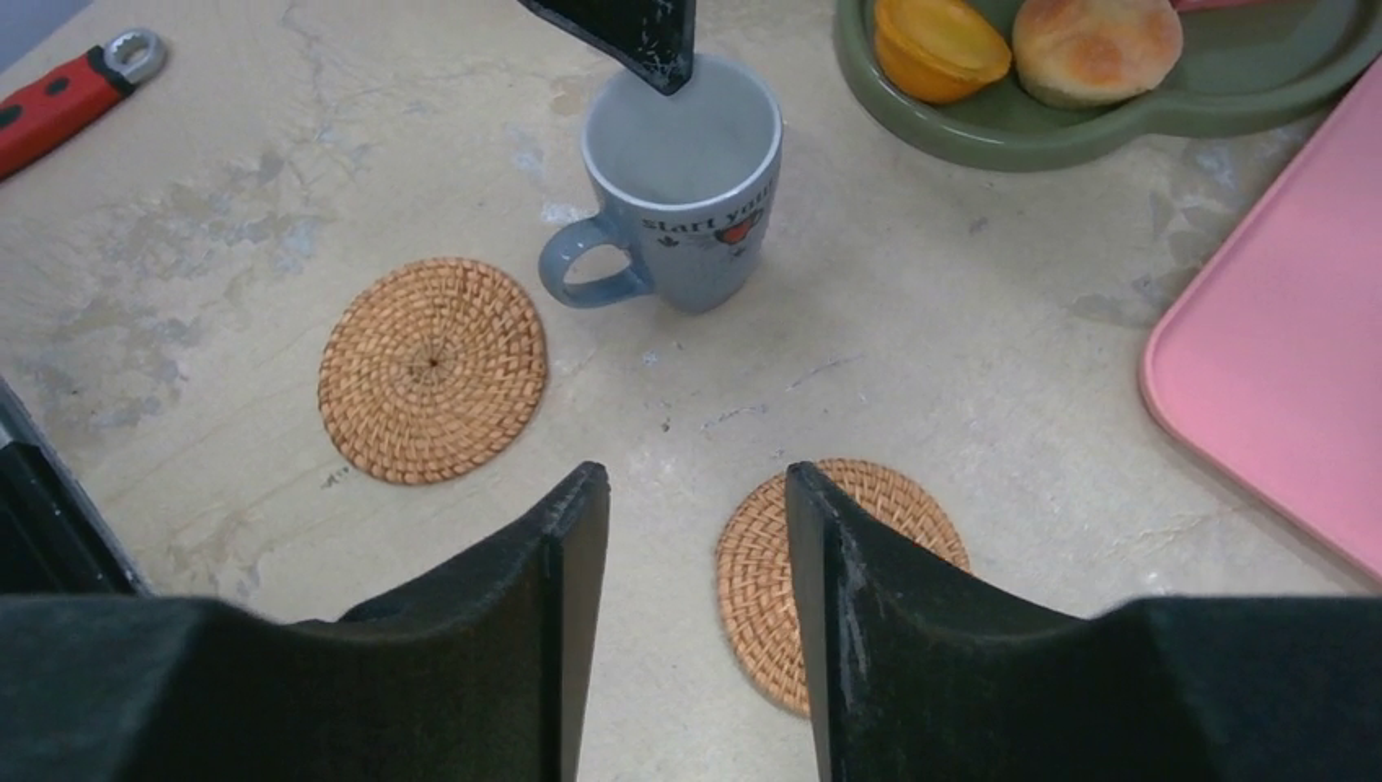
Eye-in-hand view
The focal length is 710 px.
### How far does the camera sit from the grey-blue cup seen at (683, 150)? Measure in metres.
0.276 metres.

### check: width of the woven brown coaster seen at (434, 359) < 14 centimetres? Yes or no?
Yes

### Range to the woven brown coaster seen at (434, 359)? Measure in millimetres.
Somewhere near 319 millimetres.

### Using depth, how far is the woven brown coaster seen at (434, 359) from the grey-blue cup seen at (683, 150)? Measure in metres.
The distance is about 0.145 metres.

